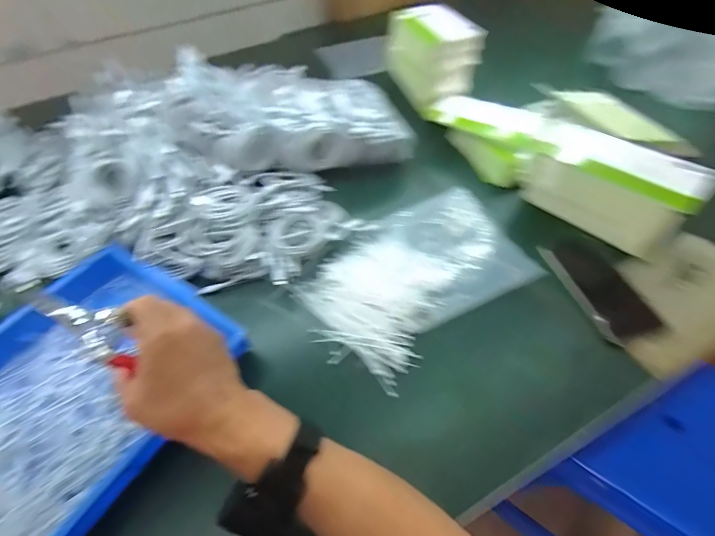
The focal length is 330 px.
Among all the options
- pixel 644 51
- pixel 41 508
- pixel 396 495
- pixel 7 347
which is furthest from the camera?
pixel 644 51

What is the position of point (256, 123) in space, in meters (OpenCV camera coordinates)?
(-0.153, -0.216, 0.497)

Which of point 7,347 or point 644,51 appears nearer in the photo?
point 7,347

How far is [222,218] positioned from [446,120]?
1.334 ft

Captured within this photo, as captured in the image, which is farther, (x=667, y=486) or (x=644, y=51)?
(x=644, y=51)

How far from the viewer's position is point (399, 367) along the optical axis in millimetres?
410

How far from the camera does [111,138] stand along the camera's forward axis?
560mm

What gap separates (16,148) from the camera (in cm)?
58.6

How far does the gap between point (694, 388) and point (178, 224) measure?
84.4cm

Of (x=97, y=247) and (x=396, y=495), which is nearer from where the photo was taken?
(x=396, y=495)

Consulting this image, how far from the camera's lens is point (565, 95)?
62.4 cm

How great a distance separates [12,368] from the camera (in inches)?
16.30

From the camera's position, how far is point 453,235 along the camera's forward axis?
1.678ft

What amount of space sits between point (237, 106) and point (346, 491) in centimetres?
49.6

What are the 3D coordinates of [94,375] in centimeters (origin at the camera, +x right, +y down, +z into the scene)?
(-32.8, 13.4, 40.6)

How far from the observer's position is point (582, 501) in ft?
2.825

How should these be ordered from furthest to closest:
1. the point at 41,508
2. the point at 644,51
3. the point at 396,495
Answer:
1. the point at 644,51
2. the point at 41,508
3. the point at 396,495

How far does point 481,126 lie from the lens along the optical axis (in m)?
0.569

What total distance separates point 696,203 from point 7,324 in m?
0.852

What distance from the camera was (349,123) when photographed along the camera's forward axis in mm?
507

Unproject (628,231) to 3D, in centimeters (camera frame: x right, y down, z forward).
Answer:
(37.1, -4.9, 46.9)

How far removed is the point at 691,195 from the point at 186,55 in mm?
669

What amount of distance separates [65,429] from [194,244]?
264 millimetres
